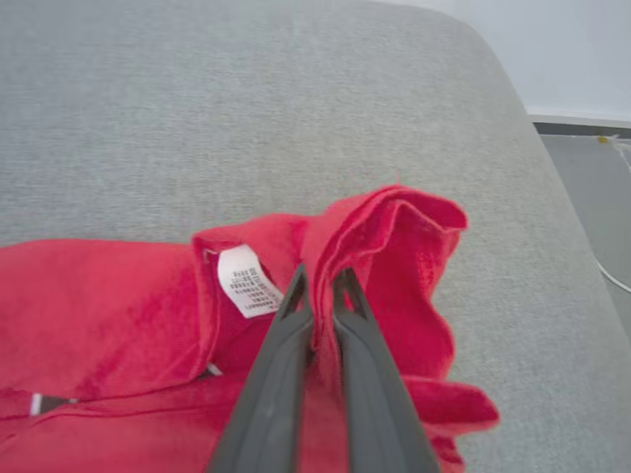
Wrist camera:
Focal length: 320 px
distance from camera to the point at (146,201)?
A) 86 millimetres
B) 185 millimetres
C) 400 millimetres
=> B
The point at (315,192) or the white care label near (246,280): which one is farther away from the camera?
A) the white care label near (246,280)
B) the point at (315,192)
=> B
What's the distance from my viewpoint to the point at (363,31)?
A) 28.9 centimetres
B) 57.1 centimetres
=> A
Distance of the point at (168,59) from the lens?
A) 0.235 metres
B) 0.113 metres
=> A
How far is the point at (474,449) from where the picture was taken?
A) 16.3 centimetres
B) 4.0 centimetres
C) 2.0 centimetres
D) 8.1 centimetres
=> A
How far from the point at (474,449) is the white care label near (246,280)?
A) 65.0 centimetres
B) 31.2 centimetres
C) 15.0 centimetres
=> C
